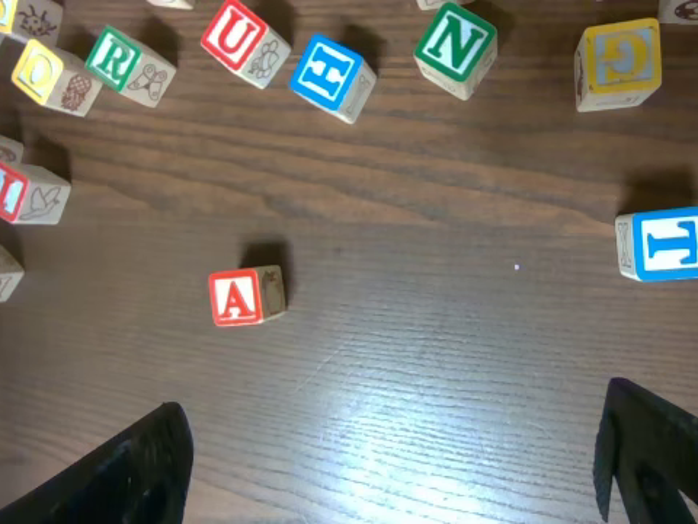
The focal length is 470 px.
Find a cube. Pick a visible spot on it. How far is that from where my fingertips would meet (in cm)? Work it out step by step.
Where the fingertips would meet: at (381, 433), depth ≈ 9.5 cm
Cube: at (663, 237), depth ≈ 20.1 cm
Ahead = object depth - fingertip depth = 20.1 - 9.5 = 10.6 cm
Right of the fingertips ≈ 12.1 cm
Down from the fingertips ≈ -4.4 cm
Straight-line distance = √(ahead² + right² + down²) = √(10.6² + 12.1² + (-4.4)²) = 16.7 cm
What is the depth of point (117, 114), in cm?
29.9
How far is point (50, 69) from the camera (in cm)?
27.2
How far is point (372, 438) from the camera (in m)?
0.27
